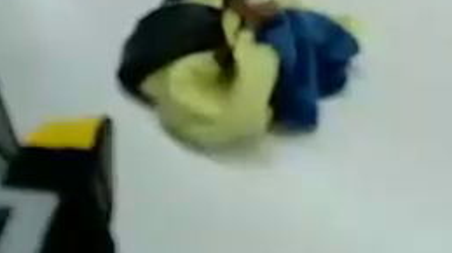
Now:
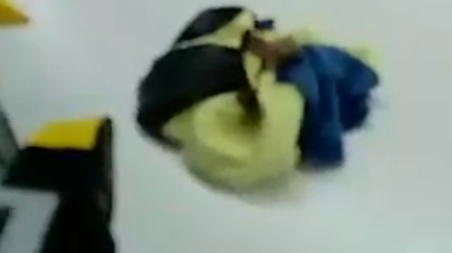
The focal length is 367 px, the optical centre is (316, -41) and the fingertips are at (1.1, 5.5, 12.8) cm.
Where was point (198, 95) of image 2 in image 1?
[177, 53]
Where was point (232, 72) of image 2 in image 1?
[212, 31]
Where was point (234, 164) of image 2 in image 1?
[204, 122]
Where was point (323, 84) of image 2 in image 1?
[301, 47]
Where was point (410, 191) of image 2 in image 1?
[384, 162]
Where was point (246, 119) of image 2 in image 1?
[222, 78]
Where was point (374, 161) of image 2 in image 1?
[351, 129]
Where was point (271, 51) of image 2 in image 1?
[251, 11]
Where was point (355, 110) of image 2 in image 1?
[332, 77]
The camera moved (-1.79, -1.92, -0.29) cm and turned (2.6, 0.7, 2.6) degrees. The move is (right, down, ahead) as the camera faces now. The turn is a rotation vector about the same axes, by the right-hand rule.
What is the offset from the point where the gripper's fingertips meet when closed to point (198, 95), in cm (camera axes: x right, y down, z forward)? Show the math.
In image 1: (177, 53)
Lens distortion: large, but it mostly cancels out here
Corrected for the turn = (177, 53) rotated by (-2.6, -0.7, -2.6) degrees = (175, 78)
Disparity in x = 175 - 198 = -23 px
Pixels from centre = 175 - 316 = -141 px
Depth = (focal length * move right - pixels from centre * move ahead) / disparity = (367 * (-1.79) - (-141) * (-0.29)) / (-23) = (-656.93 - 40.89) / (-23) = -697.82 / (-23) = 30.3 cm
Right of the camera ~ -10.7 cm
Down from the camera ~ 12.2 cm
From the fingertips = (right, down, depth) - fingertips = (-10.7, 12.2, 30.3) - (1.1, 5.5, 12.8) = (-11.8, 6.7, 17.5) cm
Would closing now pinch that exact spot? no
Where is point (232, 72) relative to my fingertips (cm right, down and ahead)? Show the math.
In image 1: (212, 31)
Lens distortion: small
Corrected for the turn = (212, 31) rotated by (-2.6, -0.7, -2.6) degrees = (210, 54)
Disparity in x = 210 - 232 = -22 px
Pixels from centre = 210 - 316 = -106 px
Depth = (focal length * move right - pixels from centre * move ahead) / disparity = (367 * (-1.79) - (-106) * (-0.29)) / (-22) = (-656.93 - 30.74) / (-22) = -687.67 / (-22) = 31.3 cm
Right of the camera ~ -7.5 cm
Down from the camera ~ 10.2 cm
From the fingertips = (right, down, depth) - fingertips = (-7.5, 10.2, 31.3) - (1.1, 5.5, 12.8) = (-8.6, 4.7, 18.5) cm
Would closing now pinch that exact spot? no
